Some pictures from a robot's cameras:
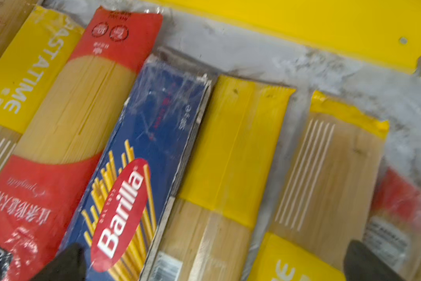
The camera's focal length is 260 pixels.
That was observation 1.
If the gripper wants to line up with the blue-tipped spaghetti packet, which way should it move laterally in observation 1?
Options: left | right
left
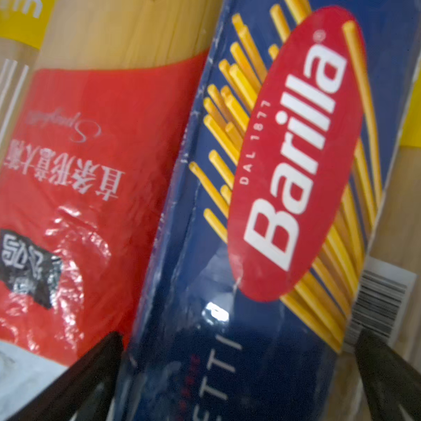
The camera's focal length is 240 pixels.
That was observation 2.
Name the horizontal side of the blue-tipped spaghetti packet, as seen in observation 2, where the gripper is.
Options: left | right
left
